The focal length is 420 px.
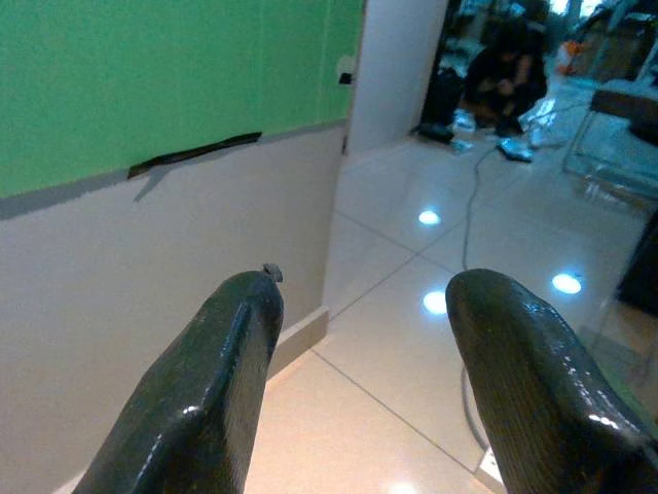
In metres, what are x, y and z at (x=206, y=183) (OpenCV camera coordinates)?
(-0.172, -0.085, 0.570)

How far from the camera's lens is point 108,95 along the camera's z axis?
41.7 centimetres

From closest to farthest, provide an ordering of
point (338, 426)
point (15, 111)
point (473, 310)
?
1. point (473, 310)
2. point (15, 111)
3. point (338, 426)

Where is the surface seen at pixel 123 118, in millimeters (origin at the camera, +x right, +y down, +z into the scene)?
(-220, -134, 440)

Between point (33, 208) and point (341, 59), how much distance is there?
462 millimetres

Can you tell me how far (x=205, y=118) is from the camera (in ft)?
1.69

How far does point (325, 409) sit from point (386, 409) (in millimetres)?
133

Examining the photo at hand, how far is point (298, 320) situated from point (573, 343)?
2.975 feet

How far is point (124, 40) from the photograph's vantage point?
1.325 feet

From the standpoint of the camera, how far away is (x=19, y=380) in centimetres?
50.7

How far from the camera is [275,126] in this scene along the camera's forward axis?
61.1 cm

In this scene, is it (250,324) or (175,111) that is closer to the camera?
(250,324)

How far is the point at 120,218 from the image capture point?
19.64 inches

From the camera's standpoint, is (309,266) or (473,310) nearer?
(473,310)

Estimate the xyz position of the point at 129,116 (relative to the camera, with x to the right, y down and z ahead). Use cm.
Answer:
(-21.6, -13.8, 44.3)

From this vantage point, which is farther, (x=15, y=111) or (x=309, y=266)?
(x=309, y=266)

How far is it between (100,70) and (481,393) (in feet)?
1.48

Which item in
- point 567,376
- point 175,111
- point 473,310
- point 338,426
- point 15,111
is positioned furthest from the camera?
point 338,426

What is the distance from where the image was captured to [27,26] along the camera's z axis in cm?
34.7

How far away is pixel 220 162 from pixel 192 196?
59 millimetres

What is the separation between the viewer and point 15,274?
441 millimetres

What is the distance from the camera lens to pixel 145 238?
54.0cm
